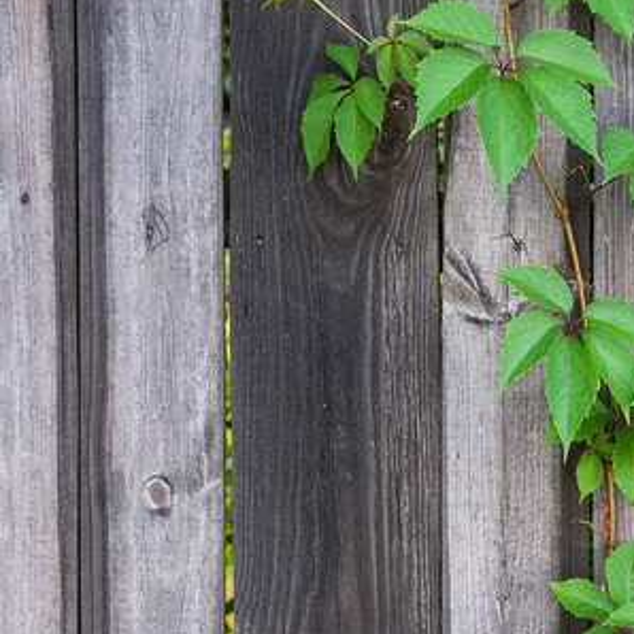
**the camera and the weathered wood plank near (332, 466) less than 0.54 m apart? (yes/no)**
No.

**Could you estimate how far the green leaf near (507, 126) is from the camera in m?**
About 1.16 m.

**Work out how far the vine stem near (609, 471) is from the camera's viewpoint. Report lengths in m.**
About 1.28 m.

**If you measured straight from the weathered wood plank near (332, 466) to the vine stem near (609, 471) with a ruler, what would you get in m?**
About 0.20 m.

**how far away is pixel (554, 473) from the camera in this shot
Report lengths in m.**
About 1.29 m.

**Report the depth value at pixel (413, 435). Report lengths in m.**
About 1.29 m.

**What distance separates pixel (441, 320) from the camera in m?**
About 1.28 m.

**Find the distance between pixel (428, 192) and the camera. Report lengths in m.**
About 1.28 m.

